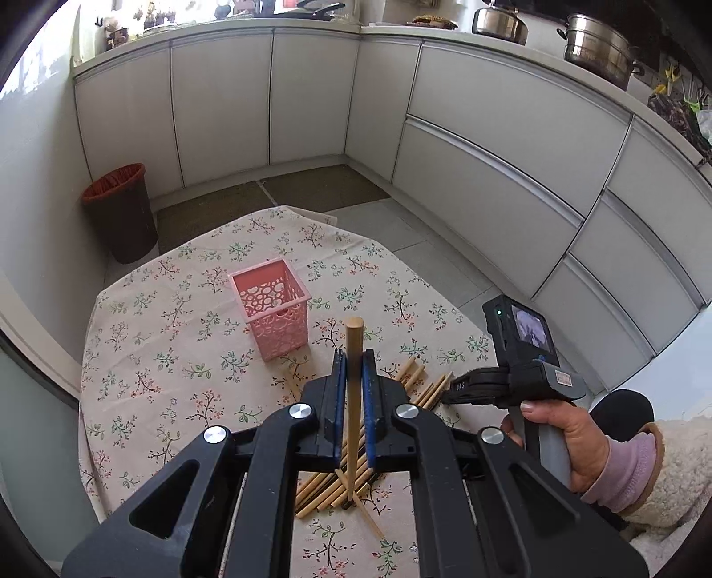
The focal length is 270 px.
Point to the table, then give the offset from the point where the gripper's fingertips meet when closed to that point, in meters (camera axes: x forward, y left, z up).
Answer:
[146, 356], offset (0.177, 0.306, -0.060)

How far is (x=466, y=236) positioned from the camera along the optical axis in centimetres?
89.6

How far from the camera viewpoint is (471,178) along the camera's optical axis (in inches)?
30.66

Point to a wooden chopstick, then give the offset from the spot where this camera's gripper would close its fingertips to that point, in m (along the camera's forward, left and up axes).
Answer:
(354, 378), offset (-0.017, 0.000, -0.002)

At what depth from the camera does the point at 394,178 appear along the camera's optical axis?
1.087m

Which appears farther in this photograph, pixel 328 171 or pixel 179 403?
pixel 328 171

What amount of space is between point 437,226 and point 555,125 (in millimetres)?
619

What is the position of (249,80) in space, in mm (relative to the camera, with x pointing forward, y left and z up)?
(773, 413, 823)

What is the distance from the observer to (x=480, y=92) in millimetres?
598

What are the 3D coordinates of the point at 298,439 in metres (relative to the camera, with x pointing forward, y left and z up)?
(0.071, 0.017, -0.044)

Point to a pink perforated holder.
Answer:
[276,307]

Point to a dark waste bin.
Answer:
(120, 213)

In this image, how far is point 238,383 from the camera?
31.4 centimetres

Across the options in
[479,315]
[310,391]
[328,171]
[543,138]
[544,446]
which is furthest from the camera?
[328,171]

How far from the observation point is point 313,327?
1.271 feet

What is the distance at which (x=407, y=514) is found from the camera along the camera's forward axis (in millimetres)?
228

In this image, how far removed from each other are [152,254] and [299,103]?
2.823 feet

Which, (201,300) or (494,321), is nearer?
(494,321)

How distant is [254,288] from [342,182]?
1.047 metres

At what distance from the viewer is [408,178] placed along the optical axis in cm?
102.0

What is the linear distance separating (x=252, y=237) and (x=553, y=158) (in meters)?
0.755
